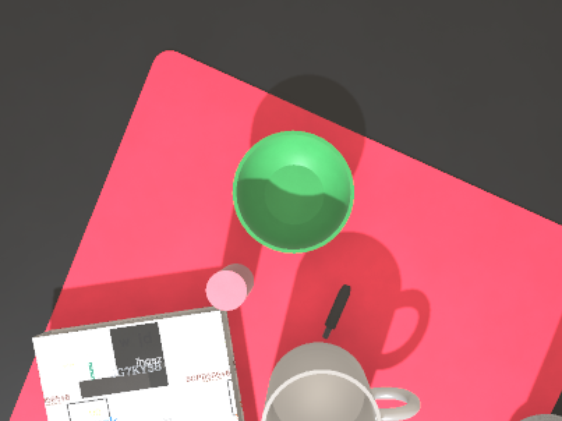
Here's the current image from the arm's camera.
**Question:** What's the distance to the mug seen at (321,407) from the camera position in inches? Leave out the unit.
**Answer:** 16.0

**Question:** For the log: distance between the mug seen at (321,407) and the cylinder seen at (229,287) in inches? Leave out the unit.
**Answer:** 5.7

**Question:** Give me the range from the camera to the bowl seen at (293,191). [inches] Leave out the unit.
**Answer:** 16.2

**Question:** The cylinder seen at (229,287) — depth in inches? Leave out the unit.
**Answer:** 14.2

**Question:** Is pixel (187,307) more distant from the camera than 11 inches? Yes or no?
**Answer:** Yes

